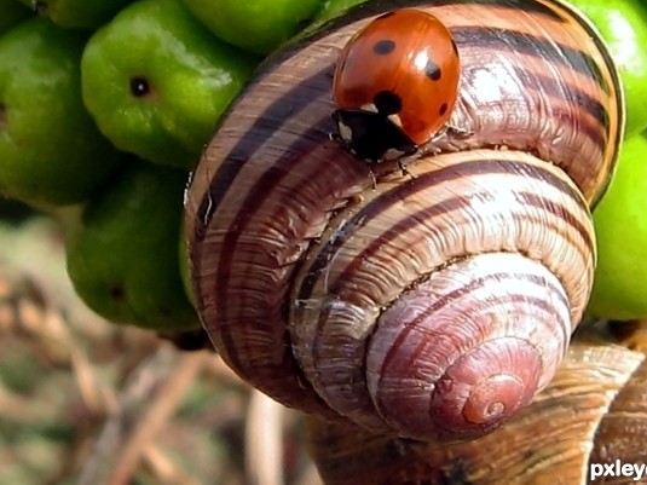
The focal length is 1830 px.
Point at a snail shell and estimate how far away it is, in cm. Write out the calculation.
Position in the image: (415, 237)
Edges: (241, 375), (604, 48)
Size in the image = √((604 - 241)² + (375 - 48)²) = 489 px
True size ≈ 2.1 cm
Depth = focal length × true size / size in the image = 1830 × 2.1 / 489 = 7.9 cm
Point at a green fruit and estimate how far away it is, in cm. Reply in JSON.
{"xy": [161, 80], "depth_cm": 8.7}
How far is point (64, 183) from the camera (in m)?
0.095
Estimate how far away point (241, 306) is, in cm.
7.9
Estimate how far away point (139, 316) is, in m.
0.096
